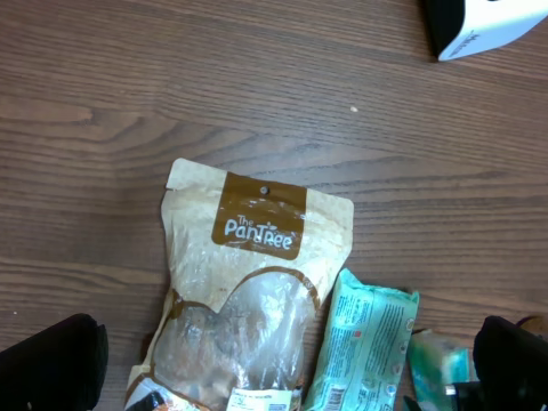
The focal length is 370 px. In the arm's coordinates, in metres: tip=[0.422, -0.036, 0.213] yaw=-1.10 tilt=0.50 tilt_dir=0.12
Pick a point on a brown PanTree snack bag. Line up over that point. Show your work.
Brown PanTree snack bag: pixel (260, 233)
Spot straight below the gripper: (231, 253)
Error right in the image ≈ 0.022 m
Error up in the image ≈ 0.015 m
Image right, in the arm's axes = (cos(yaw), sin(yaw)) = (cos(-1.10), sin(-1.10)) = (0.454, -0.891)
Image up, in the arm's axes = (-sin(yaw), cos(yaw)) = (0.891, 0.454)
Move = error right × image right + error up × image up = 0.022 × (0.454, -0.891) + 0.015 × (0.891, 0.454) = (0.023, -0.013) m
New position = tip + move = (0.422, -0.036) + (0.023, -0.013) = (0.445, -0.049) m
Length of the move = √(0.023² + (-0.013)²) = 0.026 m
Lined up before the move (within 0.02 m)? 0.026 ≥ 0.02, so no
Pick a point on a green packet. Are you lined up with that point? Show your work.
Green packet: pixel (372, 314)
Spot straight below the gripper: (231, 253)
Error right in the image ≈ 0.116 m
Error up in the image ≈ -0.052 m
Image right, in the arm's axes = (cos(yaw), sin(yaw)) = (cos(-1.10), sin(-1.10)) = (0.454, -0.891)
Image up, in the arm's axes = (-sin(yaw), cos(yaw)) = (0.891, 0.454)
Move = error right × image right + error up × image up = 0.116 × (0.454, -0.891) + (-0.052) × (0.891, 0.454) = (0.006, -0.127) m
New position = tip + move = (0.422, -0.036) + (0.006, -0.127) = (0.428, -0.163) m
Length of the move = √(0.006² + (-0.127)²) = 0.127 m
Lined up (within 0.02 m)? 0.127 ≥ 0.02, so no
